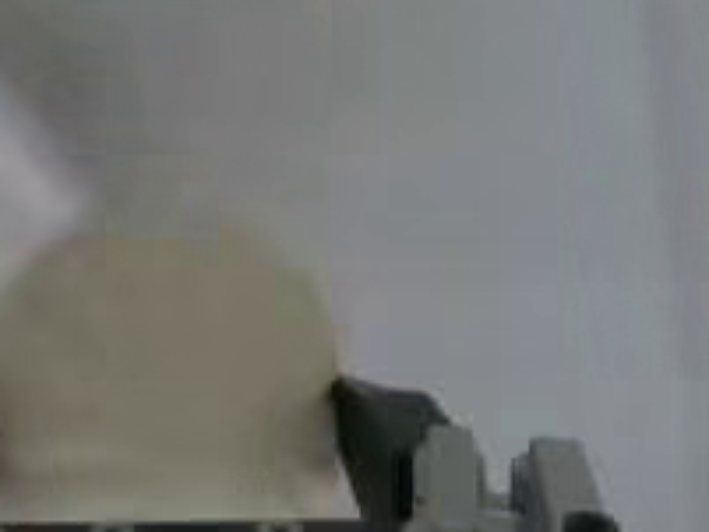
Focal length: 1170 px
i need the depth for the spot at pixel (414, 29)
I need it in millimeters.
The spot at pixel (414, 29) sits about 376 mm away.
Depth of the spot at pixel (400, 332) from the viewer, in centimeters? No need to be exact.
About 37 cm from the camera.
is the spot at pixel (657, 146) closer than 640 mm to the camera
Yes.
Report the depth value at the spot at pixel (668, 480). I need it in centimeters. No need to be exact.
43 cm or so.
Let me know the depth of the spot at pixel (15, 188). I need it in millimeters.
Depth: 296 mm.
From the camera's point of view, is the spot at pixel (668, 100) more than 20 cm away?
Yes.
